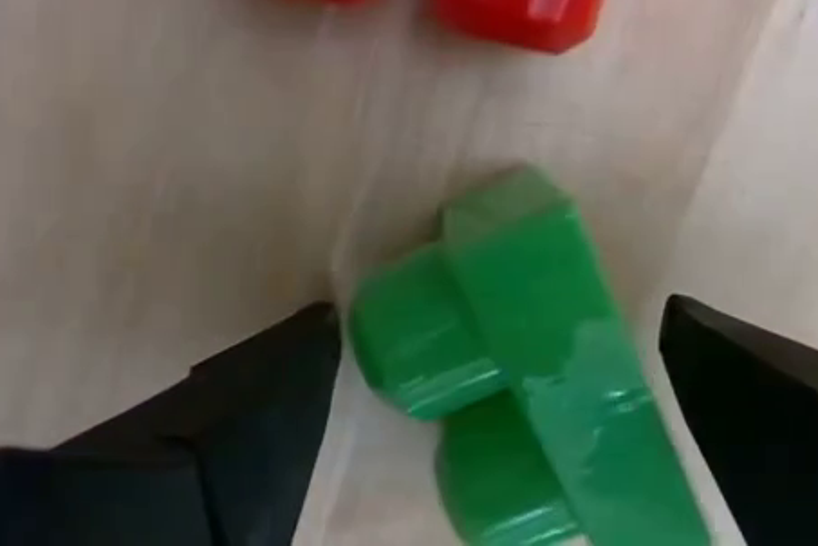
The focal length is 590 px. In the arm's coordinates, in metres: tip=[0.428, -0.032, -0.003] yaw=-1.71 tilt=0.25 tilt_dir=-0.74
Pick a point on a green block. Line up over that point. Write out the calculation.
Green block: pixel (558, 420)
Going straight down, the gripper lands at: (501, 324)
Offset right in the image: about 0.002 m
Offset up in the image: about -0.006 m
Image right, in the arm's axes = (cos(yaw), sin(yaw)) = (cos(-1.71), sin(-1.71)) = (-0.139, -0.990)
Image up, in the arm's axes = (-sin(yaw), cos(yaw)) = (0.990, -0.139)
Move = offset right * image right + offset up * image up = 0.002 * (-0.139, -0.990) + (-0.006) * (0.990, -0.139) = (-0.006, -0.001) m
Target = tip + move = (0.428, -0.032) + (-0.006, -0.001) = (0.422, -0.033) m
Length of the move = sqrt((-0.006)^2 + (-0.001)^2) = 0.006 m
Already lined up (within 0.02 m)? 0.006 < 0.02, so yes
